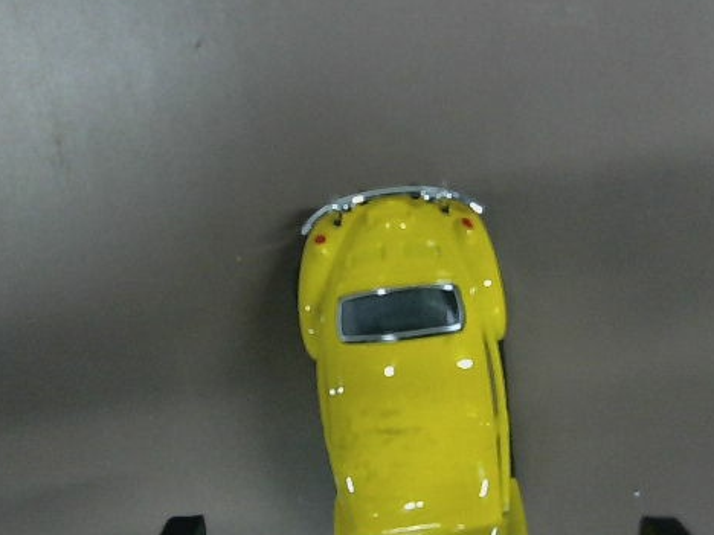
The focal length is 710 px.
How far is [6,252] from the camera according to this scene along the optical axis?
0.182 meters

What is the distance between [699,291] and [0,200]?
6.93 inches

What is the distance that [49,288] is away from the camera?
0.184 metres

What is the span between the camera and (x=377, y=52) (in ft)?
0.546

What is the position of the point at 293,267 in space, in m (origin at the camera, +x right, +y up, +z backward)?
(-0.016, 0.000, -0.179)

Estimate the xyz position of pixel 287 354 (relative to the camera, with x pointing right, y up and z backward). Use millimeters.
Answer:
(-18, -23, -184)

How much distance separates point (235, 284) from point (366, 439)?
0.055 m

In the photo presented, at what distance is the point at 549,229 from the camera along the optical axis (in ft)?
0.569

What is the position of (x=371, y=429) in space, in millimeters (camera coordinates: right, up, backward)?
(3, -35, -150)

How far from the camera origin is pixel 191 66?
0.556ft

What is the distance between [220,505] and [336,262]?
0.085 metres

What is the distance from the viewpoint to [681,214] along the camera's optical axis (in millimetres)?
171

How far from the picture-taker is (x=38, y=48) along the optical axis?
0.559ft

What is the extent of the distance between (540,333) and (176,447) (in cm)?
10.2

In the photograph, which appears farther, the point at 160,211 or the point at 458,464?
the point at 160,211

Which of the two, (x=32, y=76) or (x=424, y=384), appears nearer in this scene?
(x=424, y=384)

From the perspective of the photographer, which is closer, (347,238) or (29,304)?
(347,238)

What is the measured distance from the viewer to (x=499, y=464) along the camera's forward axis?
0.513ft

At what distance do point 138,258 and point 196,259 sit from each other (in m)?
0.015

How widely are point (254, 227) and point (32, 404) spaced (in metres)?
0.079

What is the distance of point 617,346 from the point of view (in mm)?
179
